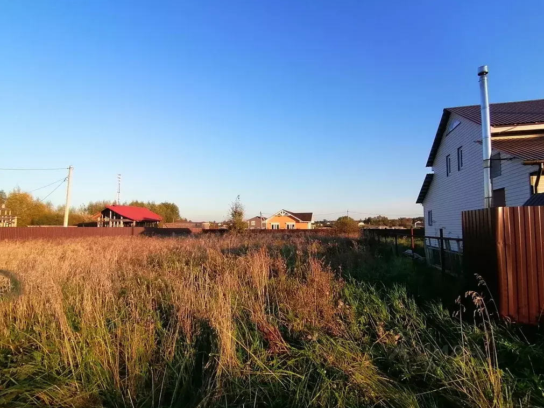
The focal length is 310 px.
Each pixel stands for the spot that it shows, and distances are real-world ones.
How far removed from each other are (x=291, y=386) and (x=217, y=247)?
7155mm

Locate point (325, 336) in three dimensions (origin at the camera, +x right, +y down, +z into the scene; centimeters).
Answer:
(57, 142, 332)

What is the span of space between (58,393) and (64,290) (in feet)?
8.95

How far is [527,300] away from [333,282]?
2.42m

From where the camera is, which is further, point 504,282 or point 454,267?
point 454,267

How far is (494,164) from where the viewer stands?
12070 mm

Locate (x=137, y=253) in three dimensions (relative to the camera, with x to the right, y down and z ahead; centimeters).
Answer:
(-391, 145, 903)

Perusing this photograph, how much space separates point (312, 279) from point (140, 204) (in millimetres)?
72494

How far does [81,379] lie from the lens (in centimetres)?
294

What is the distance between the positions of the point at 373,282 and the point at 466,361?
2581 mm

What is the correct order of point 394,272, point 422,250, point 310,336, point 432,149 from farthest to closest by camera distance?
point 432,149, point 422,250, point 394,272, point 310,336

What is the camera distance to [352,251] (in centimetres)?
843

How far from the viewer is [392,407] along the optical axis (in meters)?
2.38

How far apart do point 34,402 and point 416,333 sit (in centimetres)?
376

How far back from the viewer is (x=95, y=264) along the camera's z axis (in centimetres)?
677

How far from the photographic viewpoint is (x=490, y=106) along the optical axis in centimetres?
1685

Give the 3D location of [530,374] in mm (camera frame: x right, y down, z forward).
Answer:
(2262, 1494, 2724)

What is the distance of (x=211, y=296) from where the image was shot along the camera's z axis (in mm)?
4267

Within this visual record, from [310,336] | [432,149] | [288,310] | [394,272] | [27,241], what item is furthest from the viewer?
[432,149]

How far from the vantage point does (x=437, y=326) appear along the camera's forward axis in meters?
3.87

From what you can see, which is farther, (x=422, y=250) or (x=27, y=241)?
(x=27, y=241)

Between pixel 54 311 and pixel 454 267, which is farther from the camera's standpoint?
pixel 454 267

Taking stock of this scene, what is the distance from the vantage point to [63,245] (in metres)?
13.3
